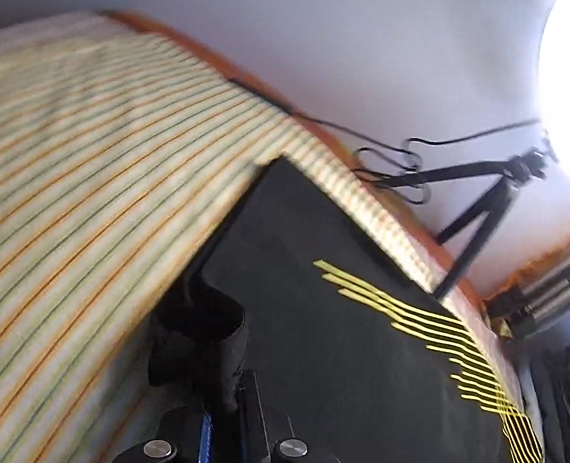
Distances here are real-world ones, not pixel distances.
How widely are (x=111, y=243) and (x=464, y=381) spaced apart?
0.288m

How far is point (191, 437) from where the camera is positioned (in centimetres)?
7.6

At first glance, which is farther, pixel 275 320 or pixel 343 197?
pixel 343 197

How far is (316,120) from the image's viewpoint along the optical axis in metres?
0.388

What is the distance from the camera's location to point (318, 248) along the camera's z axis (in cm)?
21.9

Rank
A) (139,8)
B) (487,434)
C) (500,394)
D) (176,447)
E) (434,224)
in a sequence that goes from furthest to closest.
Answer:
1. (434,224)
2. (139,8)
3. (500,394)
4. (487,434)
5. (176,447)

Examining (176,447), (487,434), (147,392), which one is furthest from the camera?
(487,434)

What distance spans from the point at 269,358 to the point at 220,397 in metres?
0.051

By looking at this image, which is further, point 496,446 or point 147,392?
point 496,446

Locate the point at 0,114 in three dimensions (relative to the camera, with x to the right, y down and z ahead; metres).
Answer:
(-0.145, -0.071, 0.133)

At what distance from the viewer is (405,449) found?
0.551 feet

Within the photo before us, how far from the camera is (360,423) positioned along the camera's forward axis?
158mm

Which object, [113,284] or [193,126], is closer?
[113,284]

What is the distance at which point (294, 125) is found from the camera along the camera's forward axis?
0.325 metres

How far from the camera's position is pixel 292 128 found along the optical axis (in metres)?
0.320

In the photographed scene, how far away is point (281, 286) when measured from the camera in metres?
0.179

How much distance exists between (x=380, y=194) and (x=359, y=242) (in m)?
0.162

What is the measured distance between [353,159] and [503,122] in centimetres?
19.4

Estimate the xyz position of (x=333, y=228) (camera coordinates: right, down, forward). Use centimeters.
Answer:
(3.3, -0.2, 24.3)

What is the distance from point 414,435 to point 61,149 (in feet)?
0.847

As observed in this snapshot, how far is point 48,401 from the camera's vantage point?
3.30 inches

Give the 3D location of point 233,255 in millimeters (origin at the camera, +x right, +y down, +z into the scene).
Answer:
(-25, 12, 172)

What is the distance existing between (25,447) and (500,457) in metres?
0.380
